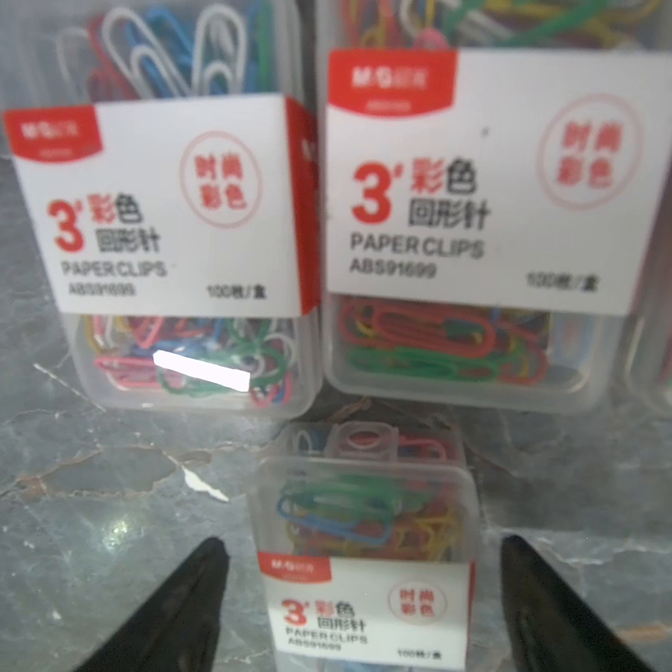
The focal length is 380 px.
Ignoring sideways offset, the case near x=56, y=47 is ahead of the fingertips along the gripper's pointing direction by 0.5 inches.
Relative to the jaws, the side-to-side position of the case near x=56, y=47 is 2.0 inches to the left.
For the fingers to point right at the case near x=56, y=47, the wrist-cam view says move up.
